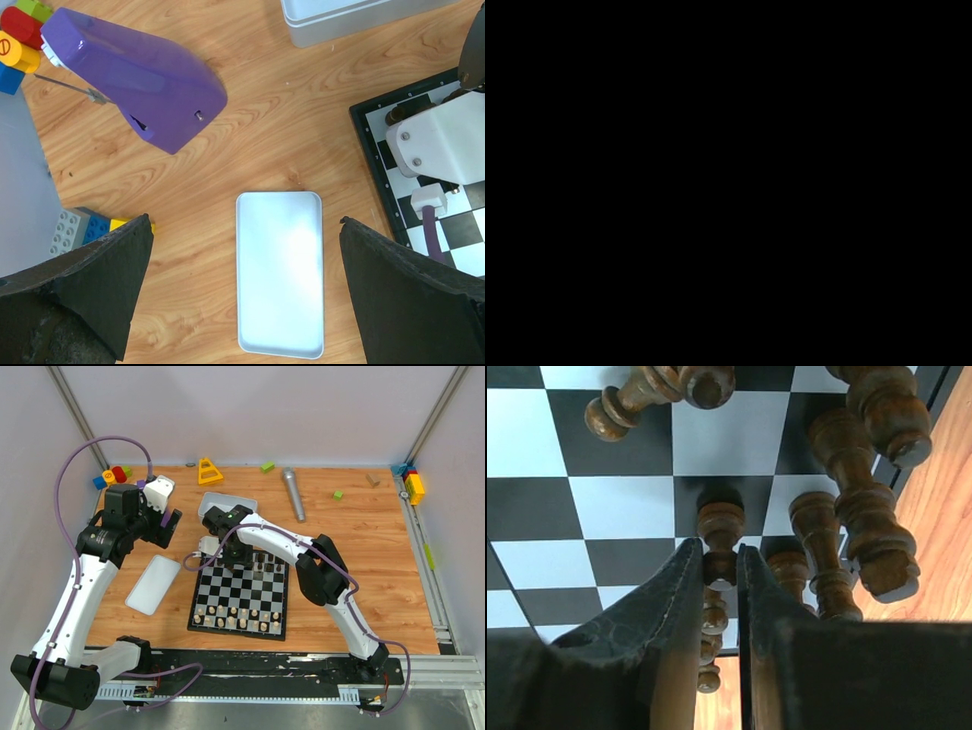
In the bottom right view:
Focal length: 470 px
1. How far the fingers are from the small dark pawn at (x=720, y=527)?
0.8cm
